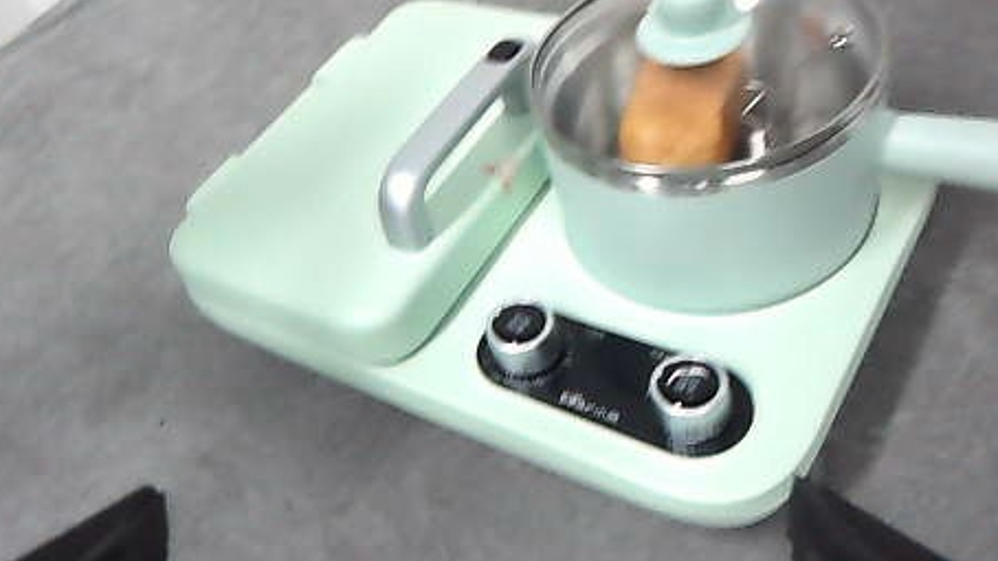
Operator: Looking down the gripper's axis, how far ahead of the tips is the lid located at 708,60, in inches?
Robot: Something like 12.9 inches.
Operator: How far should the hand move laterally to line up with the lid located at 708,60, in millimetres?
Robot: It's 99 millimetres to the right.
